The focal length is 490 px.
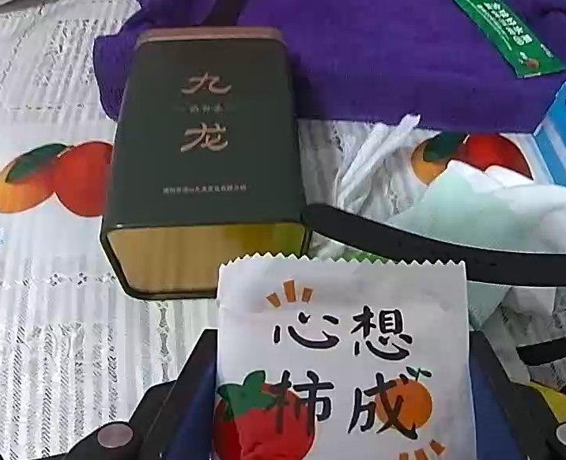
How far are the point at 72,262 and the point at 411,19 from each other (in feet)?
1.005

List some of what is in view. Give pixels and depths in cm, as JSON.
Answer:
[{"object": "dark green tin", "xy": [205, 151], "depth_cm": 18.5}, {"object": "flat white printed sachet", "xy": [341, 396], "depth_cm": 10.0}]

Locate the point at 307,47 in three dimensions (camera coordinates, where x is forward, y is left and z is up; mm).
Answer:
(316, -15, 124)

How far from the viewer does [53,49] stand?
0.309 metres

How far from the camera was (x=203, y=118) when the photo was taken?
0.639ft

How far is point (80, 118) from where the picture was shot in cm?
27.4

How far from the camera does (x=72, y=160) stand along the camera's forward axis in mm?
257

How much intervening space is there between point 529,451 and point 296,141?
15.3cm

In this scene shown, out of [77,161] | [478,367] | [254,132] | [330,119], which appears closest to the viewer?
[478,367]

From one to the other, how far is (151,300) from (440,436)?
0.508ft

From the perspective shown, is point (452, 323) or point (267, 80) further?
point (267, 80)

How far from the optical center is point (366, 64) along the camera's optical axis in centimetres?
26.4

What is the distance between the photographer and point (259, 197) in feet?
0.580

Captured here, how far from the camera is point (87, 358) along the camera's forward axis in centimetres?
19.9

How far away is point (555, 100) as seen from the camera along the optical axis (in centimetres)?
26.5

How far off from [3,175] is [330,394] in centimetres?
23.7

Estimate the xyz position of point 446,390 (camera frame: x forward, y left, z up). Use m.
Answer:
(0.100, -0.036, -0.036)
